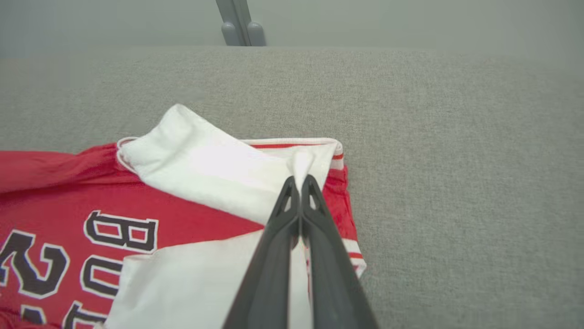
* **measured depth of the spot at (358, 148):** 0.197 m
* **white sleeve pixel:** (205, 169)
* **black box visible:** no
